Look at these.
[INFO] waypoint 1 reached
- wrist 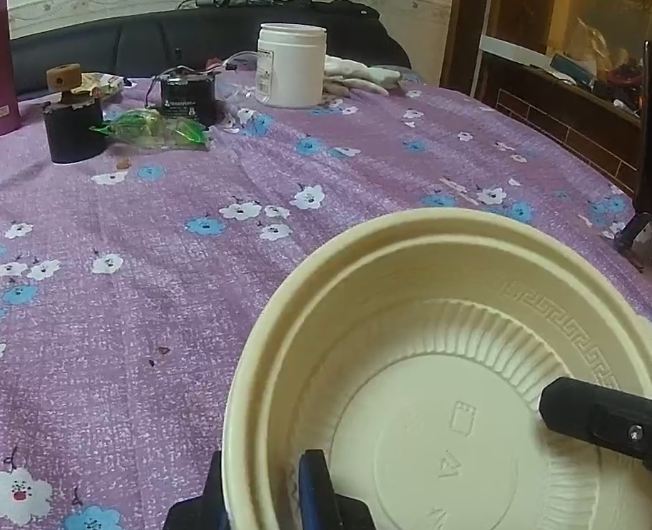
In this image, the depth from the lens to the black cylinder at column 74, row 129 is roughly three hundred forty-four millimetres.
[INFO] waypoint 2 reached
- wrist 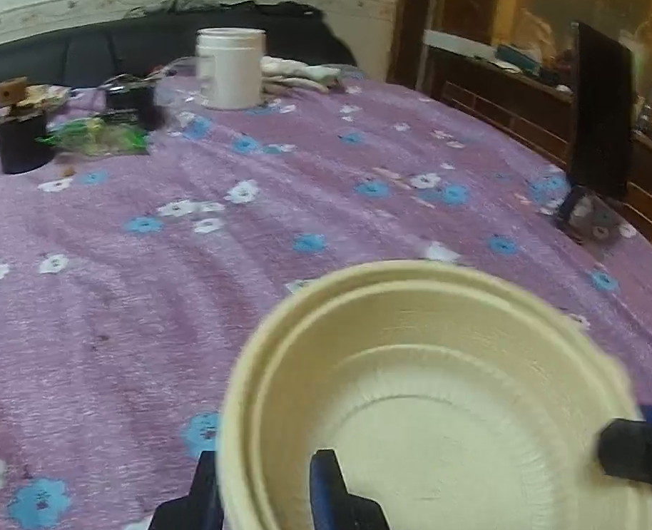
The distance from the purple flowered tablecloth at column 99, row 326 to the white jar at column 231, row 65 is four hundred twenty-two millimetres.
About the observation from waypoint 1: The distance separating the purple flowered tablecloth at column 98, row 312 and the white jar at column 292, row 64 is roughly four hundred fourteen millimetres.
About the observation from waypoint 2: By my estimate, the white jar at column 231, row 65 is five hundred five millimetres from the camera.
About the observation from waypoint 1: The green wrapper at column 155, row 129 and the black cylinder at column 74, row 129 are seventy-seven millimetres apart.
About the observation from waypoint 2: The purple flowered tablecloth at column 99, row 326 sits one hundred ninety-two millimetres from the camera.
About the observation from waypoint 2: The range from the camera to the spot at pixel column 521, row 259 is three hundred fourteen millimetres.
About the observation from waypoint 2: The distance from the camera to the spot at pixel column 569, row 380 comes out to one hundred fifty-one millimetres.
